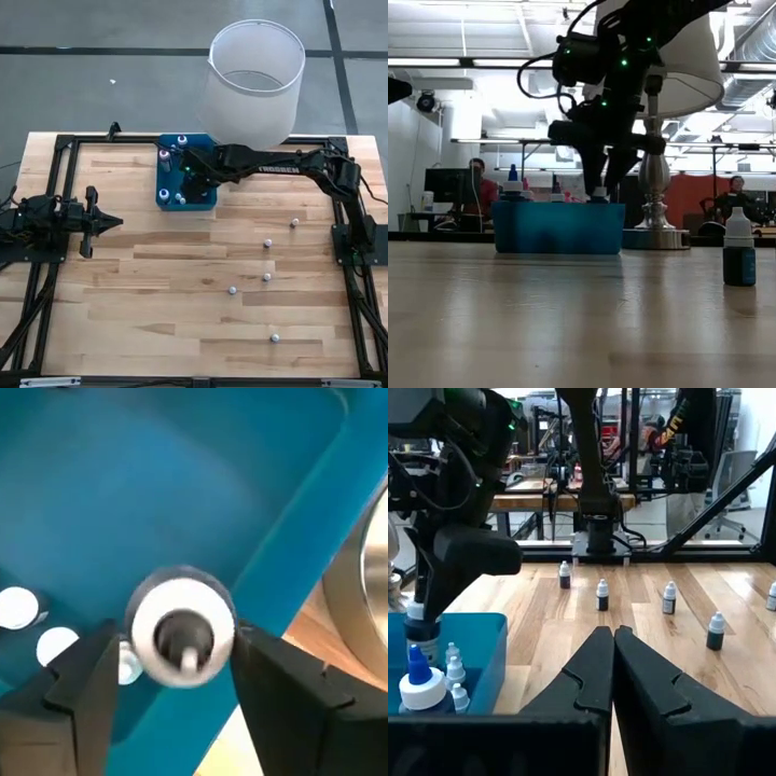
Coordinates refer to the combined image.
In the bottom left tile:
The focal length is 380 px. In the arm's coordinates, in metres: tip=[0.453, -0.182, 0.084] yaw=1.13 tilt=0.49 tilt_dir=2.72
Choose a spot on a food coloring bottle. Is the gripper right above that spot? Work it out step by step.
Food coloring bottle: pixel (179, 633)
Spot straight below the gripper: (177, 632)
Gap right in the image ~ 0.000 m
Gap up in the image ~ 0.001 m
Image right, in the arm's axes = (cos(yaw), sin(yaw)) = (cos(1.13), sin(1.13)) = (0.427, 0.904)
Image up, in the arm's axes = (-sin(yaw), cos(yaw)) = (-0.904, 0.427)
Move = gap right * image right + gap up * image up = 0.000 * (0.427, 0.904) + 0.001 * (-0.904, 0.427) = (-0.001, 0.000) m
Goal = tip + move = (0.453, -0.182) + (-0.001, 0.000) = (0.452, -0.182) m
Distance to move = sqrt((-0.001)**2 + 0.000**2) = 0.001 m
Lined up (within 0.02 m)? 0.001 < 0.02, so yes
